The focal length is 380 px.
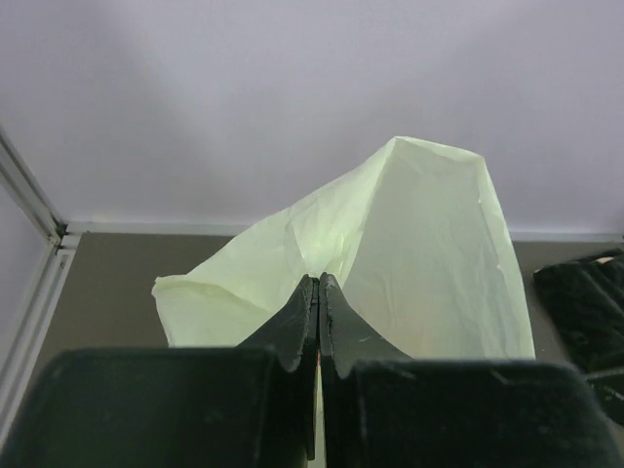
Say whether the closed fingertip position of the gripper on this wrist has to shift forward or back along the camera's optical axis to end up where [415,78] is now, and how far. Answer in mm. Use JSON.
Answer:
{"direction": "forward", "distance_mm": 356}

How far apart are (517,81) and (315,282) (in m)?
0.524

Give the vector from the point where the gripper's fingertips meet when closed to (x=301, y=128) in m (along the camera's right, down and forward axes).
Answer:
(-0.023, -0.175, 0.409)

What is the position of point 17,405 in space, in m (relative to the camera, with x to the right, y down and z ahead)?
(-0.397, 0.226, 0.499)

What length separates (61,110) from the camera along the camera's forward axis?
0.508 m

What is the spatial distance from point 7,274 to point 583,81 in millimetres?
894

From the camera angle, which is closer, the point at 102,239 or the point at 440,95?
the point at 440,95

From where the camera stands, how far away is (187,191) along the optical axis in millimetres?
644

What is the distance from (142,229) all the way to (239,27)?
1.329 feet

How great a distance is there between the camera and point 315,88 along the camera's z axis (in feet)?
1.664

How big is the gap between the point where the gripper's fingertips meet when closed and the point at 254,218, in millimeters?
578

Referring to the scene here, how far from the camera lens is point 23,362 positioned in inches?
21.06

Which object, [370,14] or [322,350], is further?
[370,14]

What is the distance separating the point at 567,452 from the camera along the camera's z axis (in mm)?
29

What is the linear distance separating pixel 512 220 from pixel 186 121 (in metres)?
0.642

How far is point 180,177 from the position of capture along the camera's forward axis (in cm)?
61.9

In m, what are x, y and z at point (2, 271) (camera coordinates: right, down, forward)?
(-0.473, 0.056, 0.567)

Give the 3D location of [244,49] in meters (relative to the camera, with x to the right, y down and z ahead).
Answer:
(-0.088, -0.225, 0.459)

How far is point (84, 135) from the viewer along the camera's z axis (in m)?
0.542

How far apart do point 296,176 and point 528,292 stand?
0.480 m

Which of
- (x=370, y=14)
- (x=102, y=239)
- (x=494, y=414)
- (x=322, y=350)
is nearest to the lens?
(x=494, y=414)

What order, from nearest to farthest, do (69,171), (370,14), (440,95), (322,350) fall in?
1. (322,350)
2. (370,14)
3. (440,95)
4. (69,171)

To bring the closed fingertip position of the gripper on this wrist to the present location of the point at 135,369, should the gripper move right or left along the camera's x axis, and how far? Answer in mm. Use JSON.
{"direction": "left", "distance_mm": 17}

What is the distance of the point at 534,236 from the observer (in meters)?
0.799

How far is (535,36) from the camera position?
1.544 feet

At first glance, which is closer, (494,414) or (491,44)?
(494,414)

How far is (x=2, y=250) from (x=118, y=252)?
0.514 feet
